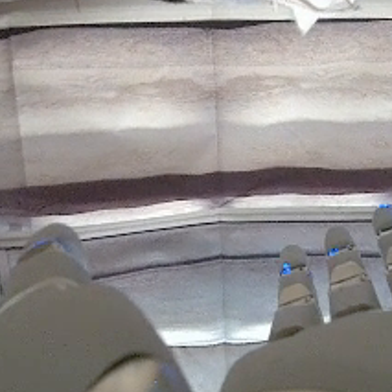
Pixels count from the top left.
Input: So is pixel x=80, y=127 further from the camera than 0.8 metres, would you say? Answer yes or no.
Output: no
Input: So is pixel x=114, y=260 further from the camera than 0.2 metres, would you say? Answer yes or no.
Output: yes
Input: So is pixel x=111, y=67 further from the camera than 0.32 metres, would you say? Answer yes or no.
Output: yes
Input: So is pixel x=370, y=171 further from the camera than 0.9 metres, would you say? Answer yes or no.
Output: no
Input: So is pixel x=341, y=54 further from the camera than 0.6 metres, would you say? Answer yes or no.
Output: no
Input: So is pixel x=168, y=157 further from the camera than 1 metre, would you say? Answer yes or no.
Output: no
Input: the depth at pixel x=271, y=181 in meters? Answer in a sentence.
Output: The photo places pixel x=271, y=181 at a depth of 0.539 metres.
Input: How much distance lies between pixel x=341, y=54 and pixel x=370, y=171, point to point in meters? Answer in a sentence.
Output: Between pixel x=341, y=54 and pixel x=370, y=171, the distance is 0.143 metres.
